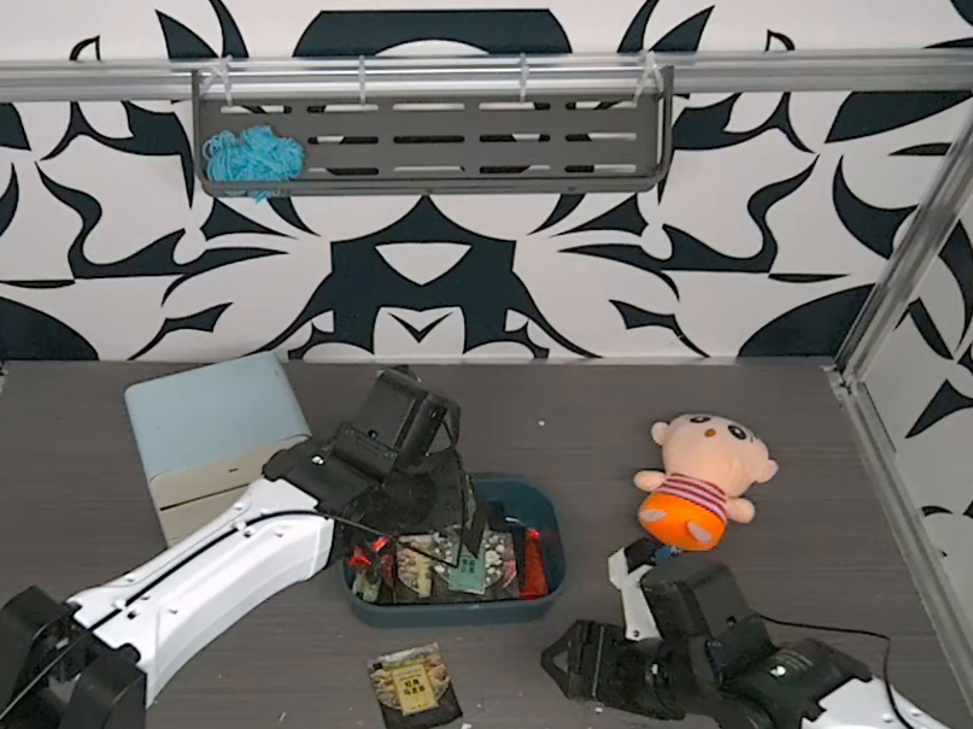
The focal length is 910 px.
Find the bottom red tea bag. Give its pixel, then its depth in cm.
(533, 587), 99.6 cm
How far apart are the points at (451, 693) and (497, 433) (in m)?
0.408
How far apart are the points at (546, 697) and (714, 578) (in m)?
0.324
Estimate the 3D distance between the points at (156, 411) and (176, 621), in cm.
49.2
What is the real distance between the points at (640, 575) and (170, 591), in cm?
35.6
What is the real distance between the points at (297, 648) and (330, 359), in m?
0.453
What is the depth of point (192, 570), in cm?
53.9
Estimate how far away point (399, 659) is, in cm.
95.4
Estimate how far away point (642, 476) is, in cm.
104.9
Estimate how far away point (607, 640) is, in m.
0.754
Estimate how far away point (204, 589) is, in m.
0.536
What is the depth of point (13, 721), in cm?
50.2
